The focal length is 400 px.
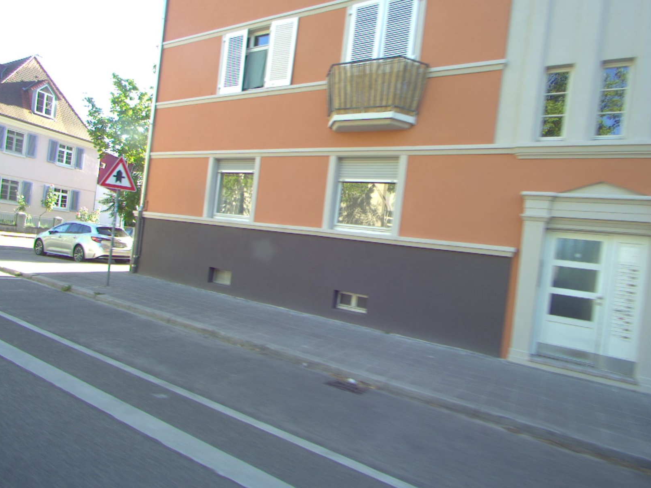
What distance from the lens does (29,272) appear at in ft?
32.9

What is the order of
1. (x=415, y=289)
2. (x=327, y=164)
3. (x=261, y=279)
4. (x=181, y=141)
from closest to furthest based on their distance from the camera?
(x=415, y=289) → (x=327, y=164) → (x=261, y=279) → (x=181, y=141)

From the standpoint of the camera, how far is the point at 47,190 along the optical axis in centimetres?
2753

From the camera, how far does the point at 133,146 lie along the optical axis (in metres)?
18.5

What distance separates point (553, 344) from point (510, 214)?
2.17 metres

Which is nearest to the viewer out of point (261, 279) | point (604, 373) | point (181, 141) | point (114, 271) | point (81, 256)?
point (604, 373)

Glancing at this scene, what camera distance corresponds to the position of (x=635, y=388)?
19.5ft

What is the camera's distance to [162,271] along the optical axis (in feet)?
36.3

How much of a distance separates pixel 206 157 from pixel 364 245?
16.7 feet

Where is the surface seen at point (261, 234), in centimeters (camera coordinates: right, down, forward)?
(-151, -22, 944)

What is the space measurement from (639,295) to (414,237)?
350cm

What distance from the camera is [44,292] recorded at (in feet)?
27.0

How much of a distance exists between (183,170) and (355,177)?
5157 mm

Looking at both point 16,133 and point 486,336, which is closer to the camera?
point 486,336

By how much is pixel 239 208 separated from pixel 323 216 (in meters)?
2.99

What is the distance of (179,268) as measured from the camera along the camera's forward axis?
10.8 m

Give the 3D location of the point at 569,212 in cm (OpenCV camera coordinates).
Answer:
(383, -47, 651)

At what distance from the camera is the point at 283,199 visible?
364 inches

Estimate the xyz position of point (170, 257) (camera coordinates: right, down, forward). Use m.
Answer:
(-4.31, 0.36, 10.96)

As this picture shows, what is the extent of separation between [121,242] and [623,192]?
14.1 meters

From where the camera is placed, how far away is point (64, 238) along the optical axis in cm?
1422

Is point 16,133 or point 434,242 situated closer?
point 434,242

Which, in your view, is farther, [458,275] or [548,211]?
[458,275]
